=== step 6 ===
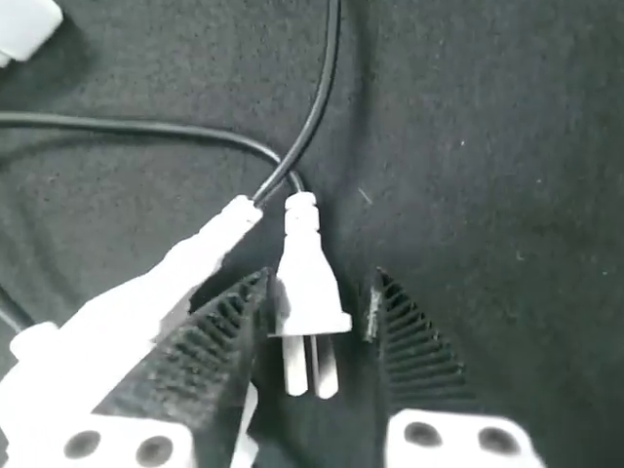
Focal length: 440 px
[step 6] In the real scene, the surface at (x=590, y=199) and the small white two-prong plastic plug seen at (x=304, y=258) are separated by 0.087 meters, point to point.
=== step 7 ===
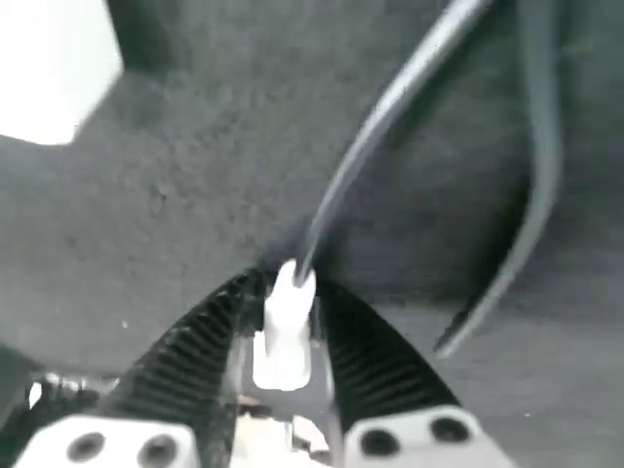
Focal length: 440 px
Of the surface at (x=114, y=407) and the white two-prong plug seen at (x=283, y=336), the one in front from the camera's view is the surface at (x=114, y=407).
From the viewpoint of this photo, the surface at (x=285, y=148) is 0.088 meters away.
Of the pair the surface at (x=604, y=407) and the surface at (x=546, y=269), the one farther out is the surface at (x=604, y=407).
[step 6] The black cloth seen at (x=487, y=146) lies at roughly 0.134 meters from the camera.
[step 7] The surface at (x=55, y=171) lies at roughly 0.110 meters from the camera.
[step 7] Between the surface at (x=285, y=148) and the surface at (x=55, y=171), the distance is 0.062 meters.
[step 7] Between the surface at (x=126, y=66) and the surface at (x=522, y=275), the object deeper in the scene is the surface at (x=522, y=275).
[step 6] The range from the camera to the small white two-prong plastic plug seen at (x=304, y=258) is 0.124 meters.
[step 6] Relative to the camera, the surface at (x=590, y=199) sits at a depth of 0.132 meters.
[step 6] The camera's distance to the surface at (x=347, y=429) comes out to 0.135 meters.
